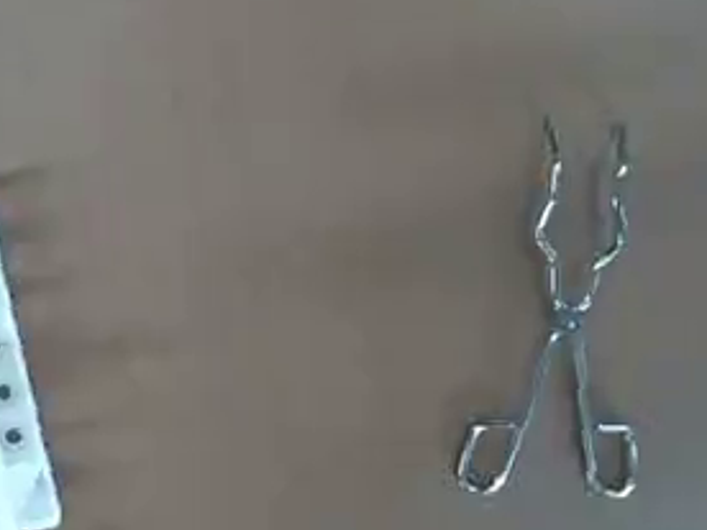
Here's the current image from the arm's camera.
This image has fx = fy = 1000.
How far back from the lens is the spot at pixel (x=372, y=83)? -> 566mm.
What's the range from the camera to the spot at pixel (x=321, y=75)? -> 561mm.
How far is the spot at pixel (x=257, y=513) from me, looking through this camera? -> 609mm.
Depth estimate for the spot at pixel (x=216, y=400), please. -> 590mm.
How far do you reckon the spot at pixel (x=372, y=83) is from the spot at pixel (x=321, y=75)? -> 29mm.
Is the spot at pixel (x=482, y=303) more than 900mm from where the picture was taken? -> Nope.
